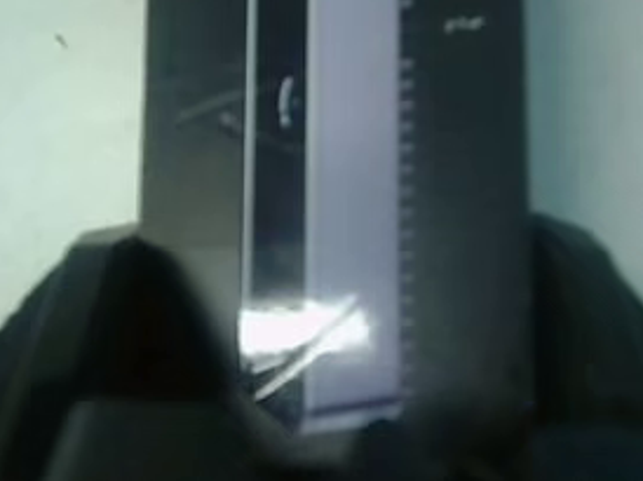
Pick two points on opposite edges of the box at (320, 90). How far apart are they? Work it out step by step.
Actual size ≈ 5.5 cm
Edge pixels: (147, 93), (522, 87)
Apparent size = √((522 − 147)² + (93 − 87)²) = 375 px
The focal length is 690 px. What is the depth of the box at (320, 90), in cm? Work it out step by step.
Distance from the camera = focal length × actual size / apparent size = 690 × 5.5 / 375 = 10.1 cm
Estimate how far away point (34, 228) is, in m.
0.16
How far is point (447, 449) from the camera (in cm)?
9.0
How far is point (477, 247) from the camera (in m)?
0.09
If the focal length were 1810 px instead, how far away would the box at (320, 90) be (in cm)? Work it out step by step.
Distance from the camera = focal length × actual size / apparent size = 1810 × 5.5 / 375 = 26.5 cm
